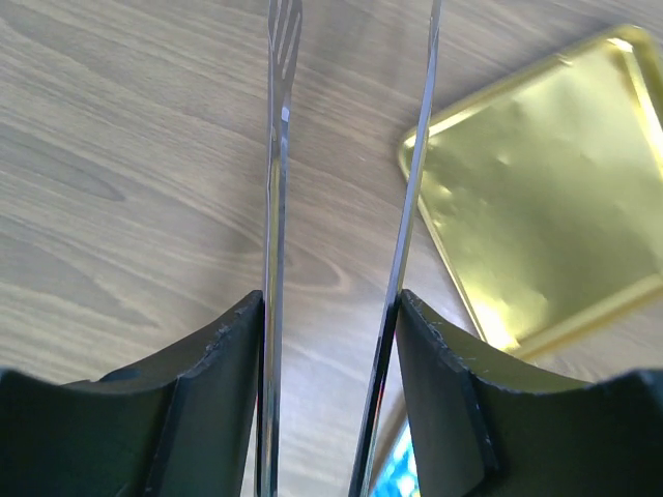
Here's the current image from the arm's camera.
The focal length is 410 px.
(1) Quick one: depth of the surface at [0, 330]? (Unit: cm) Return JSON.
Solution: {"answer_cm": 27.2}
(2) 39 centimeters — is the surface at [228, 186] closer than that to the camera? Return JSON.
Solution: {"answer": true}
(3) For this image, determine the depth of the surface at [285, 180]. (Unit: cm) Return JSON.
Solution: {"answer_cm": 26.5}
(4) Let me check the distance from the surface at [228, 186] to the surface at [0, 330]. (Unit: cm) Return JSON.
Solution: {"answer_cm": 18.4}
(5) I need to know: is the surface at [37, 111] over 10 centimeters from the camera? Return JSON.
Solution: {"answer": true}
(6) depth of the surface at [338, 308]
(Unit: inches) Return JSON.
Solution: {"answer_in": 10.9}
